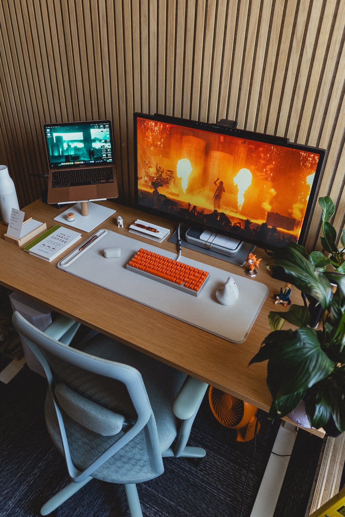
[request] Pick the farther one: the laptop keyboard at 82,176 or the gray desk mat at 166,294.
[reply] the laptop keyboard
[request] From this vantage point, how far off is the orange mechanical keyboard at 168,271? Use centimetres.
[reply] 208.5 centimetres
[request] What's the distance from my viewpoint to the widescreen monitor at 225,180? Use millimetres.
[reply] 2104 millimetres
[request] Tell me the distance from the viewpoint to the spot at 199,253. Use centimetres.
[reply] 224.6 centimetres
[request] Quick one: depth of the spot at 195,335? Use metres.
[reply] 1.897 metres
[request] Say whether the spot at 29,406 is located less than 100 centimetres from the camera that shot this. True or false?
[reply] false
